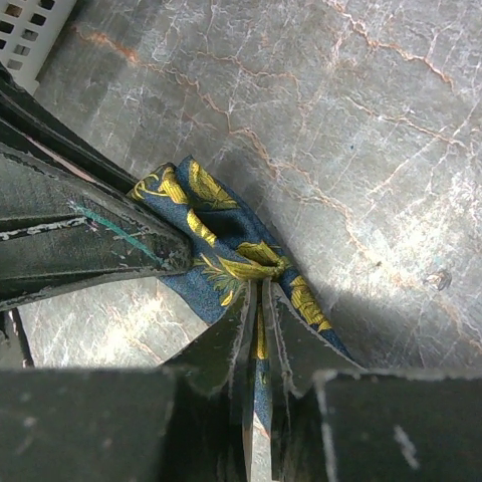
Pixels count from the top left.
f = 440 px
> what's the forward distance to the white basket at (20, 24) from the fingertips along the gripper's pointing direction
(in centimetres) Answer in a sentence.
Measured along the approach axis, the fingertips are short of the white basket at (20, 24) by 15.3 cm.
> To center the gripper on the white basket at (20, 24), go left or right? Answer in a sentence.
Aligning the TCP with the white basket at (20, 24) requires a shift to the left.
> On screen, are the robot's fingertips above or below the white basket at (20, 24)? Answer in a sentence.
The robot's fingertips appear below the white basket at (20, 24) in the image.
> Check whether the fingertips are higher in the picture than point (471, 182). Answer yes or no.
No.
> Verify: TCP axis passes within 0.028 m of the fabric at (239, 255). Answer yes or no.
yes
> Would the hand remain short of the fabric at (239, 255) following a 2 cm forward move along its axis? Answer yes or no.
no
